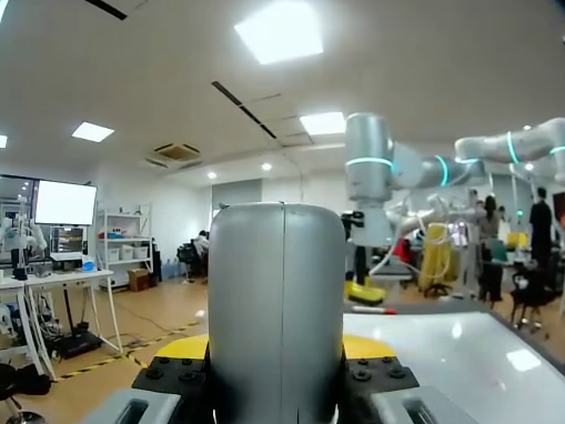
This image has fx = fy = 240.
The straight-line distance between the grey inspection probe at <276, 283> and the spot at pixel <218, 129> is 358 cm.
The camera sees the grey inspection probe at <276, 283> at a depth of 7 cm.
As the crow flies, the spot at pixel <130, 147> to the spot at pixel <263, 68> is 277 cm.
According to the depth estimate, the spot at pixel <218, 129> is 328 cm from the camera.
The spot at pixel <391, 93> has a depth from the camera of 233 cm.
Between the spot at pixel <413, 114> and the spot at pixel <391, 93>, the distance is 63 cm.
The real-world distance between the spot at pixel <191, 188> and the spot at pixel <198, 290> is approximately 267 cm.
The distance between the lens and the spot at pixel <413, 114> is 269 cm.
